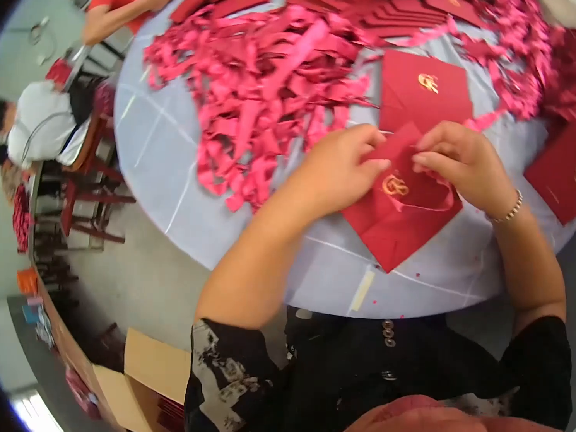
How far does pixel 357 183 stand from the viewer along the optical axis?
20.7 cm

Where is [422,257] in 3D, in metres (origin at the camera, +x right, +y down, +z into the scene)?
(0.171, 0.055, 0.269)

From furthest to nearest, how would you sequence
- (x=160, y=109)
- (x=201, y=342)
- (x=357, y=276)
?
(x=160, y=109), (x=357, y=276), (x=201, y=342)

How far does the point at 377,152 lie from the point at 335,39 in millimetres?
170

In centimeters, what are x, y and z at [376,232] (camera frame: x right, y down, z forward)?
(10.3, 2.0, 26.3)

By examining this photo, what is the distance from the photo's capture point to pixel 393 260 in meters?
0.27

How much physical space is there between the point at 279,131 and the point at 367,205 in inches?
5.63

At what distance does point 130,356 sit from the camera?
0.57 meters

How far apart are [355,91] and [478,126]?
7.62 inches

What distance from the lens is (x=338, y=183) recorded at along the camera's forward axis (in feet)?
0.67

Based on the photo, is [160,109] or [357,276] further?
[160,109]

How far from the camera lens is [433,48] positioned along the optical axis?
10.38 inches

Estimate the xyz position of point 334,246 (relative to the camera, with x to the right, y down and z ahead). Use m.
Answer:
(0.059, 0.040, 0.299)

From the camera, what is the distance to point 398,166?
0.835 ft

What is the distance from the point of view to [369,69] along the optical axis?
0.29 metres

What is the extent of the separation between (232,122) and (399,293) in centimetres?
32.2

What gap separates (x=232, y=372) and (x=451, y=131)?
1.086 feet

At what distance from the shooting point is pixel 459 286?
0.25 meters

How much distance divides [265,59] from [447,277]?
390mm

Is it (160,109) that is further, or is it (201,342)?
(160,109)

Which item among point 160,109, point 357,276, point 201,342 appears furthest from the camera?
point 160,109

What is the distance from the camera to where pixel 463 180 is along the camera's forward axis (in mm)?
187
